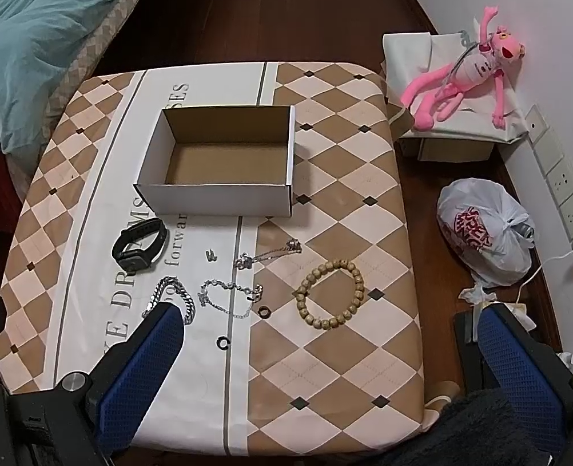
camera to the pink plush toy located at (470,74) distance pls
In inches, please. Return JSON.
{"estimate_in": 31.3}

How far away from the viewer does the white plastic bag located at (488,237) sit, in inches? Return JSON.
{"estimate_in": 27.1}

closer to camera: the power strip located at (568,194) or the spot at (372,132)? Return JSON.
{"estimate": "spot at (372,132)"}

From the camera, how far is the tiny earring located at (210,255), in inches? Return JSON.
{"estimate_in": 16.1}

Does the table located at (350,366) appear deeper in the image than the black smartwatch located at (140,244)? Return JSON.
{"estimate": false}

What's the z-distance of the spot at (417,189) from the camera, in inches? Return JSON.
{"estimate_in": 37.2}

